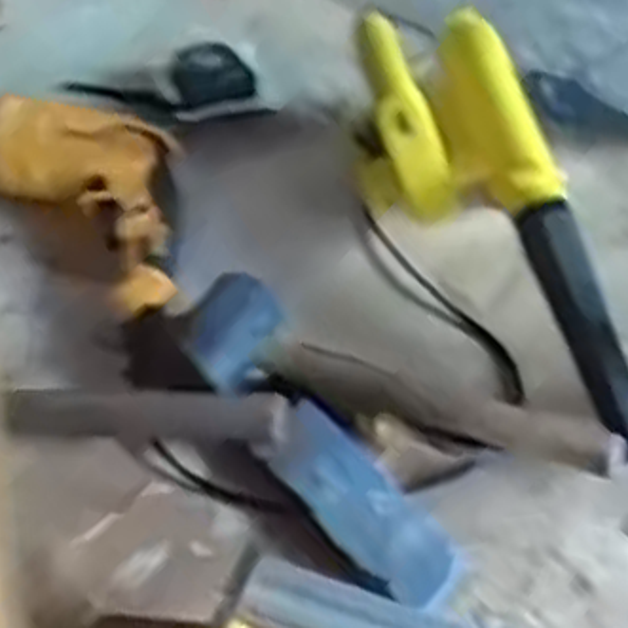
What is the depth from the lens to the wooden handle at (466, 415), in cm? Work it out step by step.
Edge pixels: (263, 361), (623, 459)
True size across the view ≈ 26.1 cm
Size in pixels = √((623 − 263)² + (459 − 361)²) = 373 px
Focal length ≈ 1220 px
Distance from the camera = focal length × true size / size in pixels = 1220 × 26.1 / 373 = 85.4 cm
